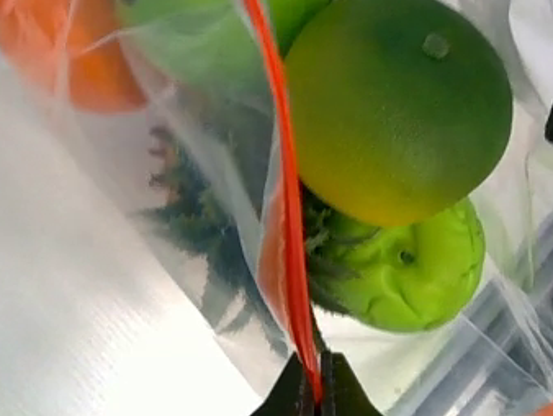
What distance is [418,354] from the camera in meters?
0.441

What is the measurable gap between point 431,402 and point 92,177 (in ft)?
0.898

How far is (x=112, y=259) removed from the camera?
0.366 metres

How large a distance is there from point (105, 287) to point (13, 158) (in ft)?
0.271

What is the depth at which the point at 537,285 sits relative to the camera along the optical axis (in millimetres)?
492

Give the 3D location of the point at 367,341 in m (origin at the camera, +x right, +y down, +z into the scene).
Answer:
(0.061, 0.090, 0.422)

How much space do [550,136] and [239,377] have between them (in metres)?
0.275

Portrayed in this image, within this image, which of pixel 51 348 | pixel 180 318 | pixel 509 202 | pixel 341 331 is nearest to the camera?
pixel 51 348

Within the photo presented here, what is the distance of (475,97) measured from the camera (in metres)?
0.176

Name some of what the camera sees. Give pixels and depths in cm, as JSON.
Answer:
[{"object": "food", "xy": [395, 108], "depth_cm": 17.6}]

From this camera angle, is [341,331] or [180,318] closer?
[180,318]

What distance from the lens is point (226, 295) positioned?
38.4cm

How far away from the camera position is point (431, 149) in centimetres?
17.6

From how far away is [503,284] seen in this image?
0.477m

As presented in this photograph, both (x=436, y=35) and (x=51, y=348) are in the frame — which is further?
(x=51, y=348)

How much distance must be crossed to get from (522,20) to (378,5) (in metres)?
0.375

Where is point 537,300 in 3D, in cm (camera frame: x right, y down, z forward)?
(20.9, 7.3, 49.0)

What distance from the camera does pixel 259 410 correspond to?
10.2 cm
